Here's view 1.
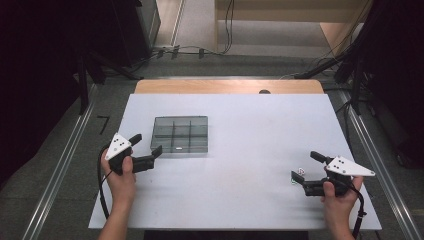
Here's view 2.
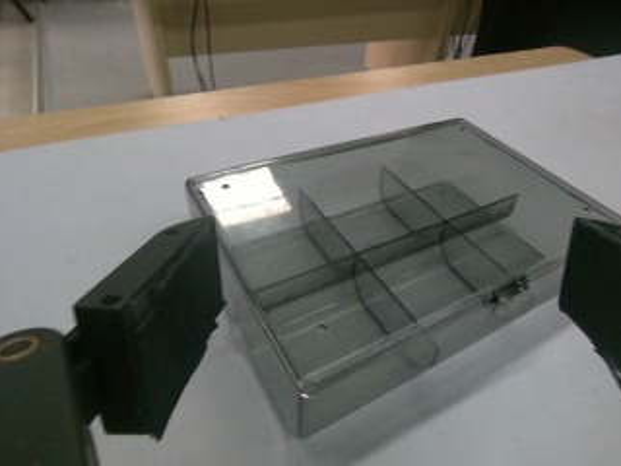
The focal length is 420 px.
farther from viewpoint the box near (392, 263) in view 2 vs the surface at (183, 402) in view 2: The box near (392, 263) in view 2.
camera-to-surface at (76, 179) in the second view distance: 11.4 inches.
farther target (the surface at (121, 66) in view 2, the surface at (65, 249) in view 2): The surface at (121, 66) in view 2.
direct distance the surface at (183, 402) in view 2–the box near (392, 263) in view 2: 4.9 inches.
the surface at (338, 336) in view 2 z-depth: 7.9 inches.
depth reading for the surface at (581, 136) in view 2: 14.6 inches.
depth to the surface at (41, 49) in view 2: 92.2 inches.
